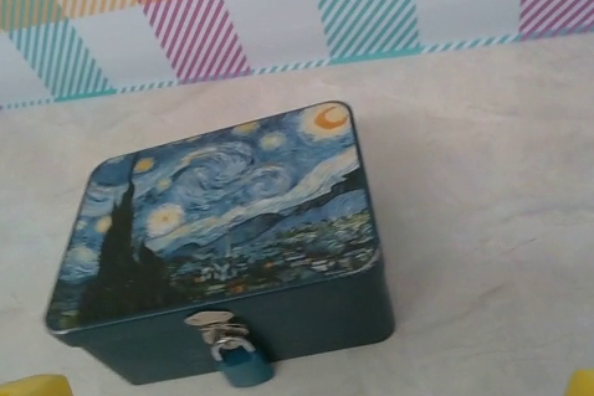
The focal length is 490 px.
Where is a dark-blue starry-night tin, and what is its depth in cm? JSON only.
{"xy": [230, 226], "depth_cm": 25.4}
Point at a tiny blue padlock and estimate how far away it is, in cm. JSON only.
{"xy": [244, 363], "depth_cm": 25.8}
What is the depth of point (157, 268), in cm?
24.9
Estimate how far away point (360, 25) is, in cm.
45.6
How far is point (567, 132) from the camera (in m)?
0.337
